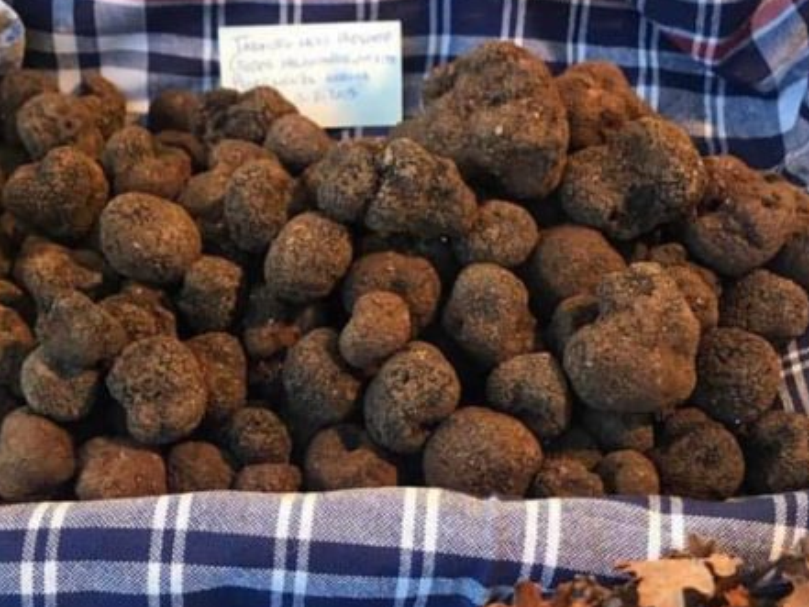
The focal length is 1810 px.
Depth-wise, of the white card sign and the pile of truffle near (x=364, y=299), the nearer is the pile of truffle.
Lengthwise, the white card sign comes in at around 4.0 inches.
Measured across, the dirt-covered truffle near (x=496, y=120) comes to 3.1 inches.
